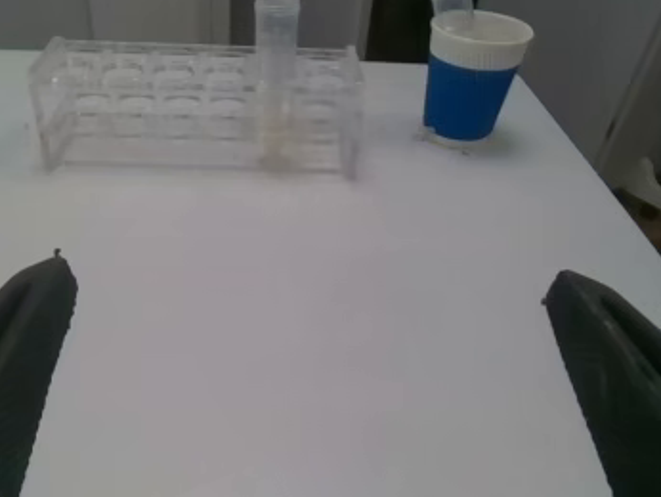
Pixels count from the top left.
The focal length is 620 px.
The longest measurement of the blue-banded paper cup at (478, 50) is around 10.4 cm.
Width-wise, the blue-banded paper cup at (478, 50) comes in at 6.2 cm.
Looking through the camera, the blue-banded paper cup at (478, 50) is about 45.8 cm away.
